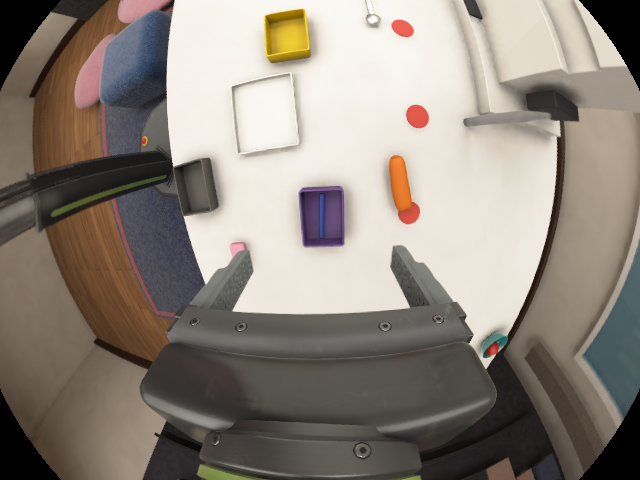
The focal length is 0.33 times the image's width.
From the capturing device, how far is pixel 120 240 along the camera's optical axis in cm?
121.6

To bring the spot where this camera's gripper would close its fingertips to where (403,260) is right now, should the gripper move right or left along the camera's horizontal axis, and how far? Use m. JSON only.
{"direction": "right", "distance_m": 0.055}

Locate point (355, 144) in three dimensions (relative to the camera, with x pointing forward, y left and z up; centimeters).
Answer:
(29.7, -5.4, 14.4)

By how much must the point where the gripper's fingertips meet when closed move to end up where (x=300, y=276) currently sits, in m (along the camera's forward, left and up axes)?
(0.224, 0.036, -0.052)

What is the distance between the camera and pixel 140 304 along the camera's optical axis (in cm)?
147.6

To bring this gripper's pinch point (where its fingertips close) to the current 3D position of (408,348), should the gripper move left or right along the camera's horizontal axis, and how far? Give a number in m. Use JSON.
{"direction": "right", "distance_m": 0.027}

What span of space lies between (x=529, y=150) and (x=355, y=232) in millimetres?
434

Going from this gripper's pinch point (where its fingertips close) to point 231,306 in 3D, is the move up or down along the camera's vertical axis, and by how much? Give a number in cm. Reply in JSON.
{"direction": "down", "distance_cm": 2.7}

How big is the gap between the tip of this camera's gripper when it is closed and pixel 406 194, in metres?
0.20

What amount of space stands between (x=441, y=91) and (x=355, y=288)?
390 millimetres

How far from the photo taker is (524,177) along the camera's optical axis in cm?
28.9

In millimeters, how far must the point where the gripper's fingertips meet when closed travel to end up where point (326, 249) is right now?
202

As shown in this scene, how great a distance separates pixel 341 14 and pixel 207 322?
0.43 m

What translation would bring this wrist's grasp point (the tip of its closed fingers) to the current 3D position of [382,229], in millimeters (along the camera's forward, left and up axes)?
(184, -105, 33)

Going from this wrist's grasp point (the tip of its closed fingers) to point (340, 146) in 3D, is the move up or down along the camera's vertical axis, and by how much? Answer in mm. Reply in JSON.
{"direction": "up", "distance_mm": 156}

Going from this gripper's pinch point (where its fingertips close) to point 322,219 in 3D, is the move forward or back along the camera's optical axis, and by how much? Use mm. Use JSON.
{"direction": "forward", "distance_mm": 169}

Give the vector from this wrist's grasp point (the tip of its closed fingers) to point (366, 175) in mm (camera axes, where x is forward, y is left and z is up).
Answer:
(151, -72, 115)

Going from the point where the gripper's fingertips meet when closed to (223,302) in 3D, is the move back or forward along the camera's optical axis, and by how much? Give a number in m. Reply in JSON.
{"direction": "back", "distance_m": 0.051}

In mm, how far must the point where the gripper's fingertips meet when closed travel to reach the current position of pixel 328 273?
225

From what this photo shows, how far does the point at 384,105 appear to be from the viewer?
27.0 cm
